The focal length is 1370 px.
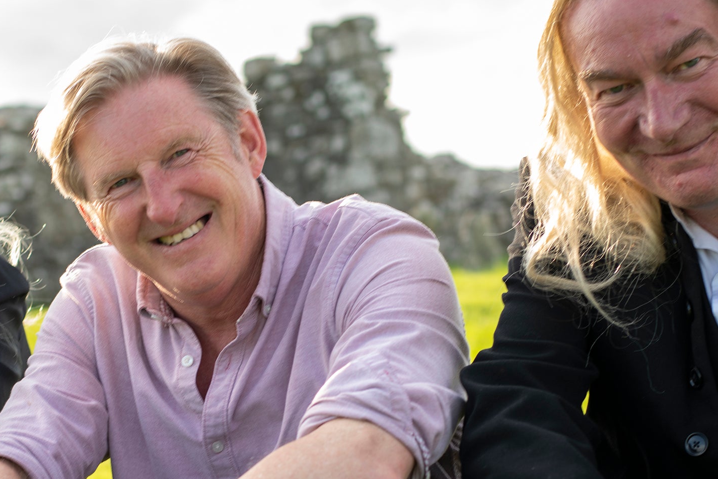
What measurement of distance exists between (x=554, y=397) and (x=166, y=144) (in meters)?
0.79

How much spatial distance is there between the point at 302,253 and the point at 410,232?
0.65 feet

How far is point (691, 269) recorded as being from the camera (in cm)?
234

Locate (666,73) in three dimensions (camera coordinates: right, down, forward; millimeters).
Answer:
(476, -255, 2255)

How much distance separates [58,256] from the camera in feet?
39.5

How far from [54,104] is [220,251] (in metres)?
0.41

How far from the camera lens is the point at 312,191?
1271 cm

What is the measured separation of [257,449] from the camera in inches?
95.6

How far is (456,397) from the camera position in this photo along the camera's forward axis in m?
2.29

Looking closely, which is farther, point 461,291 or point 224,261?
point 461,291

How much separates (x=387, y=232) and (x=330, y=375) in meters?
0.41

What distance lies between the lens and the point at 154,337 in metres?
2.56

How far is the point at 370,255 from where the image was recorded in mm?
2468

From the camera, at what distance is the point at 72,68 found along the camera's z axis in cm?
246

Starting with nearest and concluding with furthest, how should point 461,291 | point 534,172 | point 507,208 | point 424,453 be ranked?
point 424,453 → point 534,172 → point 461,291 → point 507,208

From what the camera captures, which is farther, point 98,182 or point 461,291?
point 461,291

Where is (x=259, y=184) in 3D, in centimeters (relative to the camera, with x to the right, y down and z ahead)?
(-19, -10, 260)

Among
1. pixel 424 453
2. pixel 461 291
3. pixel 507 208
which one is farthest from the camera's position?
pixel 507 208

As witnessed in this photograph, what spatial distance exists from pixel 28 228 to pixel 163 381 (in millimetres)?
9556

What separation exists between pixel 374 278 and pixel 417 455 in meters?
0.38

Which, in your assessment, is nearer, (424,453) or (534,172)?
(424,453)

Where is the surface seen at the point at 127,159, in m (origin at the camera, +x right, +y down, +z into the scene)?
(-0.41, -0.14, 2.40)

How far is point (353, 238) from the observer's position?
2.51 metres
